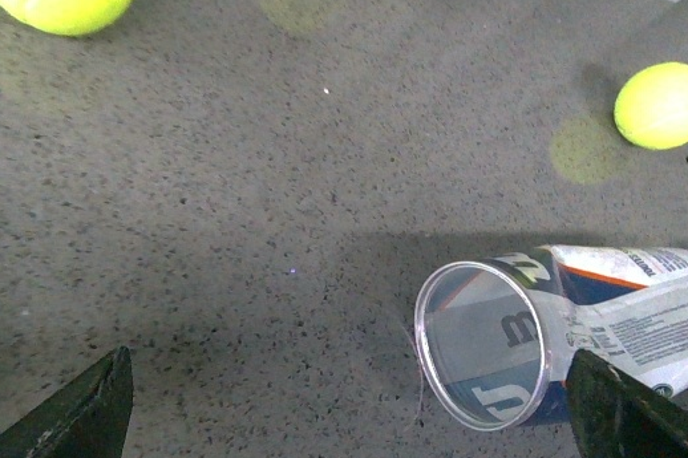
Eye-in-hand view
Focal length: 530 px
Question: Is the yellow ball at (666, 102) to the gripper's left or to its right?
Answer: right

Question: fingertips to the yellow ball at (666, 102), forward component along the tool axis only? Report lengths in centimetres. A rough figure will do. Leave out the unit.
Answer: 33

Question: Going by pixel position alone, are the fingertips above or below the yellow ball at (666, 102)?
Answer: below

